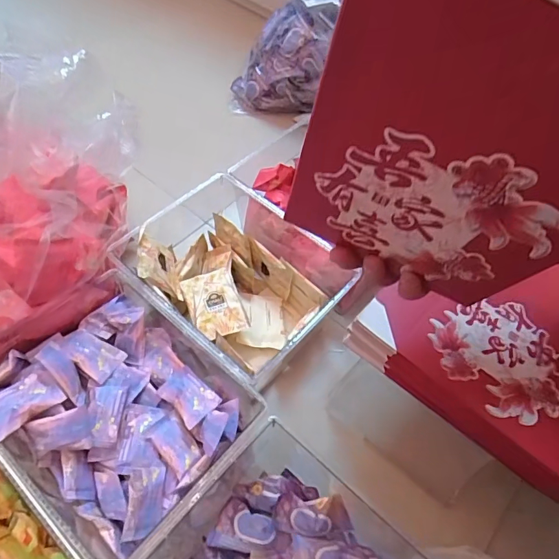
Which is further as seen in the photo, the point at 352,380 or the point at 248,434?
the point at 352,380

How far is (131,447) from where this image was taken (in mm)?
458

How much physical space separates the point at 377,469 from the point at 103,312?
0.39 metres

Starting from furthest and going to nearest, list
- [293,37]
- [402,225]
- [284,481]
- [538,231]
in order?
1. [293,37]
2. [284,481]
3. [402,225]
4. [538,231]

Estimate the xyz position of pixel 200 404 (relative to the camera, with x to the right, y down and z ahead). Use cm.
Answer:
(-8.3, 13.2, 46.7)

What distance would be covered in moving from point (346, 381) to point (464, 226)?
0.40 m

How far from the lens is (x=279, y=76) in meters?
0.87

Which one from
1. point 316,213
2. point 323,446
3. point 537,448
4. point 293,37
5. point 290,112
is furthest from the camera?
point 290,112

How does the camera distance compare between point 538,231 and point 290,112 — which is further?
point 290,112

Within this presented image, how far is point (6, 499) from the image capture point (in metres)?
0.41

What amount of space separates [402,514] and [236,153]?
78.6 centimetres

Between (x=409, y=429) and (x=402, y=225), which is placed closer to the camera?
(x=402, y=225)

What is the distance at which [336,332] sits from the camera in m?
0.66

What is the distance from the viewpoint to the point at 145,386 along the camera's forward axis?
49.7cm

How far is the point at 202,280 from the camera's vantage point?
0.61m

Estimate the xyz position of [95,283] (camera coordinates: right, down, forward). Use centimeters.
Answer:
(-21.5, 0.4, 51.6)

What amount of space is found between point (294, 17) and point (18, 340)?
28.40 inches

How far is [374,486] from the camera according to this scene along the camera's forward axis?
21.90 inches

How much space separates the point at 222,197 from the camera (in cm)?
76.8

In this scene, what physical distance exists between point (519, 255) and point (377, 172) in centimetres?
9.0

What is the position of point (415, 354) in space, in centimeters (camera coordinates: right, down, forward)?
(13.3, 7.3, 43.0)

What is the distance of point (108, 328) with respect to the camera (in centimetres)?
51.2

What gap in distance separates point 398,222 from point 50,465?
0.41m
